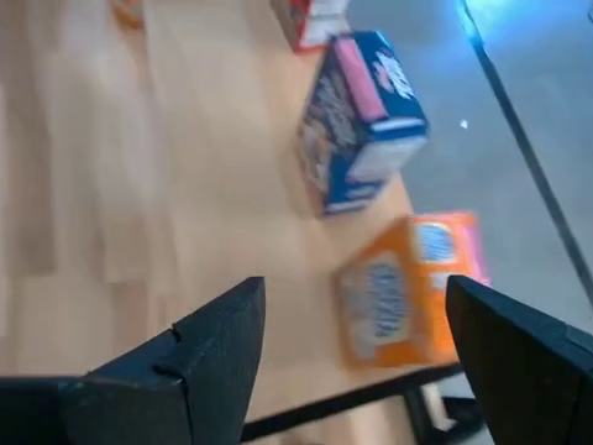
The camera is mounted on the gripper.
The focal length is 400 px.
After a left-right mirror of this image, would the orange box at pixel (391,279) sit in the right or left half? Return JSON.
Answer:
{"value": "left"}
Is it true that the orange box at pixel (391,279) is anywhere but the right half of the image? Return JSON.
Answer:
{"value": "no"}
